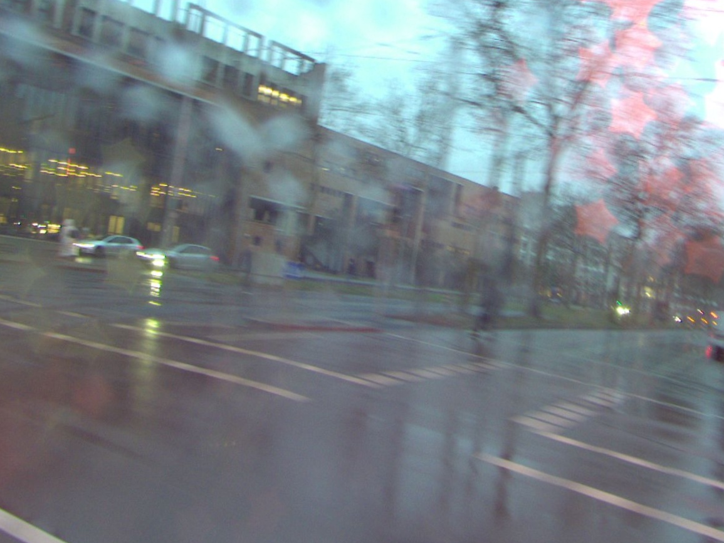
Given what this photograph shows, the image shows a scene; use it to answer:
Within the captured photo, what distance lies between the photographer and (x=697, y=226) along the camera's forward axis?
52.2 meters

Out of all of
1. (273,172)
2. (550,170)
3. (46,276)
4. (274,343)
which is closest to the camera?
(274,343)

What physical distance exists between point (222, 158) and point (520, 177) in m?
13.1

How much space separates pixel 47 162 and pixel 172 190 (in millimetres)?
22107

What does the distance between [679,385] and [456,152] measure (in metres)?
32.0

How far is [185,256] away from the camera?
2980cm

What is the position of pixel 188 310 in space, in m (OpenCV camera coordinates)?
(-4.01, 0.86, 14.20)

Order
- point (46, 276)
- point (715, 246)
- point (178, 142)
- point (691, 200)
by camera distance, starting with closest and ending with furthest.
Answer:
1. point (46, 276)
2. point (178, 142)
3. point (691, 200)
4. point (715, 246)

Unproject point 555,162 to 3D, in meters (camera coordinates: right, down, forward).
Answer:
(9.31, -5.05, 29.87)

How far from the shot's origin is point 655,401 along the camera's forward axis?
1188 centimetres

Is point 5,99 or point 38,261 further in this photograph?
point 5,99

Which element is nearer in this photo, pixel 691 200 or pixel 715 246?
pixel 691 200

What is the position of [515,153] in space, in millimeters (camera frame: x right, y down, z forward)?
(8377, -6212, 33770)

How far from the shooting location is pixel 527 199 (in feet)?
221

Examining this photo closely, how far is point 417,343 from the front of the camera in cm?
1399

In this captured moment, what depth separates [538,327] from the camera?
2601 centimetres

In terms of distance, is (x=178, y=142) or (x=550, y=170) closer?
(x=178, y=142)

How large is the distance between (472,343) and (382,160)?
27.2 m

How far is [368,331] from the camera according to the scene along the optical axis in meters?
14.9

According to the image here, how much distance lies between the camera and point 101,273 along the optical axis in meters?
21.3

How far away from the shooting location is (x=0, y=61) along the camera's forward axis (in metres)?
39.0

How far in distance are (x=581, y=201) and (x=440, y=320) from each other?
5814 cm

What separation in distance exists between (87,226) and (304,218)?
1760 cm
